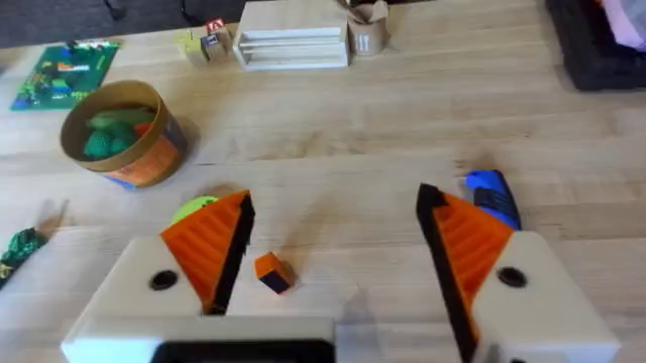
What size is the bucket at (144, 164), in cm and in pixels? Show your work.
Physical span ~ 15.7 cm
Edges: (91, 92), (151, 185)
Span in pixels = sqrt((151 - 91)**2 + (185 - 92)**2) = 111 px
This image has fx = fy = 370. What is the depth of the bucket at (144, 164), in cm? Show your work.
Depth = focal length * physical span / span in pixels = 370 * 15.7 / 111 = 52.3 cm
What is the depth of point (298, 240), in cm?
47.8
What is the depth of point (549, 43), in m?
0.579
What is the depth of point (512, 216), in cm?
42.1
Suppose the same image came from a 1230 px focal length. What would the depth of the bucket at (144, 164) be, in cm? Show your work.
Depth = focal length * physical span / span in pixels = 1230 * 15.7 / 111 = 174.0 cm
